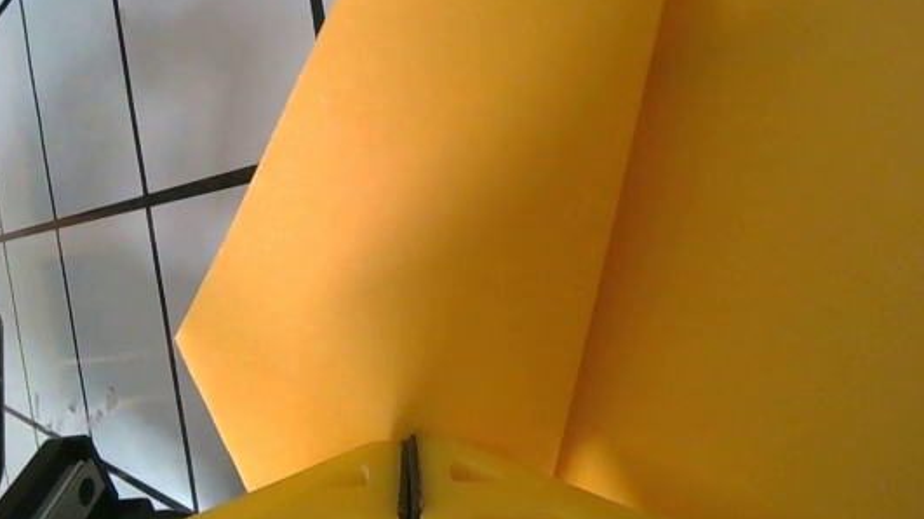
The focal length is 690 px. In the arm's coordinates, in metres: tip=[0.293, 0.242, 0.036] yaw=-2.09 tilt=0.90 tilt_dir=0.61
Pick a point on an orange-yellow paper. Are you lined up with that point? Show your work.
Orange-yellow paper: pixel (402, 283)
Spot straight below the gripper: (528, 424)
Error right in the picture ≈ -0.002 m
Error up in the picture ≈ 0.026 m
Picture right, in the arm's axes = (cos(yaw), sin(yaw)) = (cos(-2.09), sin(-2.09)) = (-0.496, -0.868)
Picture up, in the arm's axes = (-sin(yaw), cos(yaw)) = (0.868, -0.496)
Move = error right × picture right + error up × picture up = -0.002 × (-0.496, -0.868) + 0.026 × (0.868, -0.496) = (0.024, -0.011) m
Target = tip + move = (0.293, 0.242) + (0.024, -0.011) = (0.317, 0.231) m
Distance to move = √(0.024² + (-0.011)²) = 0.026 m
Lined up (within 0.02 m)? 0.026 ≥ 0.02, so no
